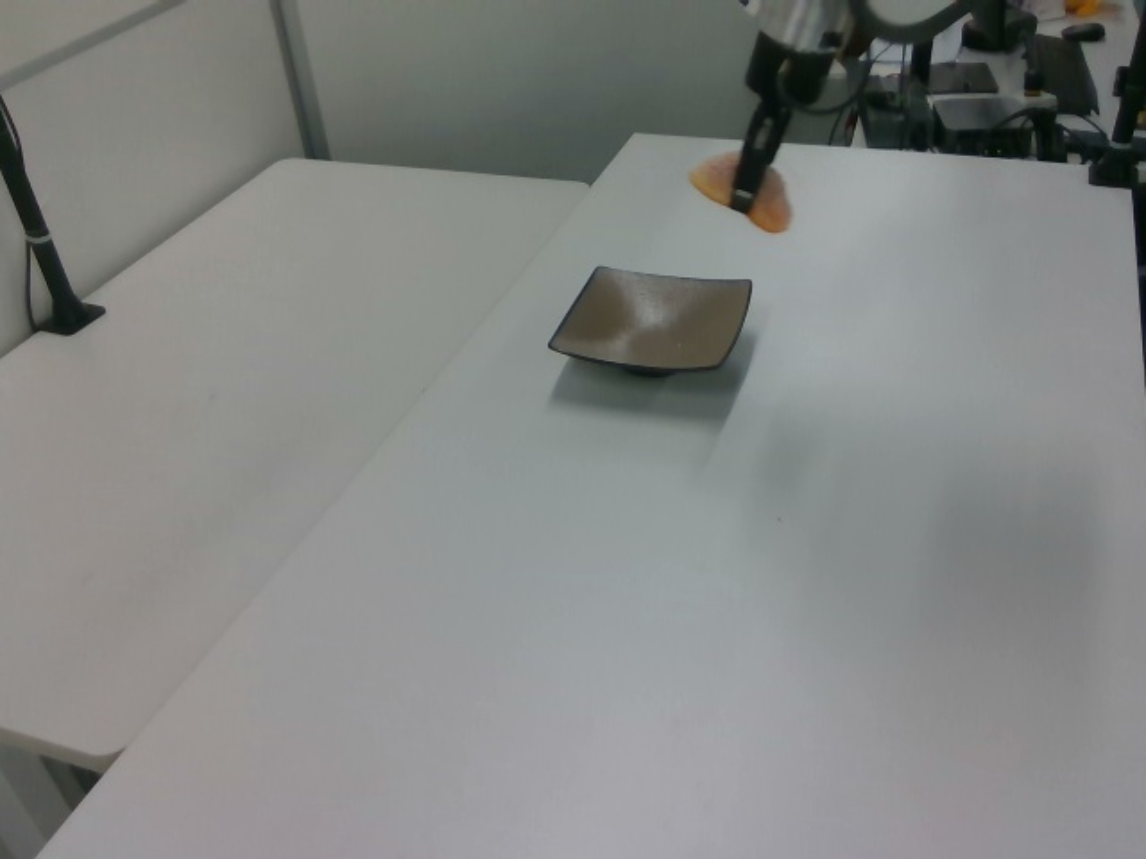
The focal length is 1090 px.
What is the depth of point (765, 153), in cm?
102.7
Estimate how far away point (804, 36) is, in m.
0.977
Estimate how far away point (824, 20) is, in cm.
96.7
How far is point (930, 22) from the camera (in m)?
0.853
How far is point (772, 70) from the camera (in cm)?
101.0
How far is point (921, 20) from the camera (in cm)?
85.1
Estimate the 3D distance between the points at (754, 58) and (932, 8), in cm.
21.2
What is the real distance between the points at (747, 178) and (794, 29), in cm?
14.9
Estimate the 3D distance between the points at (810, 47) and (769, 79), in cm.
4.9
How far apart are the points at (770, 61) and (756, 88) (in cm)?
2.9
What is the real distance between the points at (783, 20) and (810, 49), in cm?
3.9
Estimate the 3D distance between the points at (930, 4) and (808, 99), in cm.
19.4
